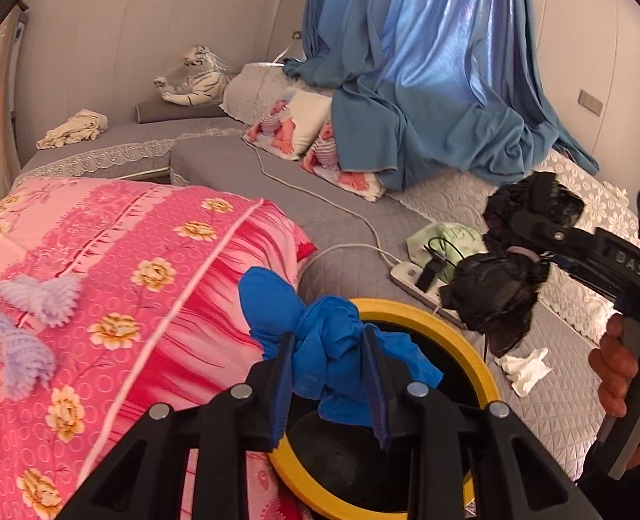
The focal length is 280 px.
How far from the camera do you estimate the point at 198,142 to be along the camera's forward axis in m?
1.15

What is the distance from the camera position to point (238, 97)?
5.721 ft

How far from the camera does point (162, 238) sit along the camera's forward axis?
0.979 feet

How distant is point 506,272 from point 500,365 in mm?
400

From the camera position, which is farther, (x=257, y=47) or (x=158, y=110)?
(x=257, y=47)

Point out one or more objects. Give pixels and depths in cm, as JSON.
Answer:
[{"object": "yellow-rimmed black bin", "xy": [471, 355], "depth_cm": 29.8}, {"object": "black bag", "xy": [497, 294], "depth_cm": 14.4}, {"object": "crumpled blue glove", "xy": [323, 343], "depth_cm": 11.3}, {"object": "pink floral quilt", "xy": [127, 280], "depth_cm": 23.2}]

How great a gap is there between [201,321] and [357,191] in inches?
32.28

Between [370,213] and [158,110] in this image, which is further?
[158,110]

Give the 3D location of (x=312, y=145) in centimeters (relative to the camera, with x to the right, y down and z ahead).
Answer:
(-3.7, -52.2, 117.5)

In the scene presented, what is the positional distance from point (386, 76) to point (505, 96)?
1.826 feet

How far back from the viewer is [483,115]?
0.79 m

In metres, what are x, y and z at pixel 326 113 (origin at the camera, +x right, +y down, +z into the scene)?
(0.026, -0.668, 1.127)

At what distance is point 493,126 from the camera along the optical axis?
737 millimetres

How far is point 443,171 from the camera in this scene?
35.09 inches

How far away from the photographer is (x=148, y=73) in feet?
4.74

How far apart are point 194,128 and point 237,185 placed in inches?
38.29

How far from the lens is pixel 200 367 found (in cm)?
20.1

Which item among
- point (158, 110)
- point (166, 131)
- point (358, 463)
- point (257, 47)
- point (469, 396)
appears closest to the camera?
point (469, 396)
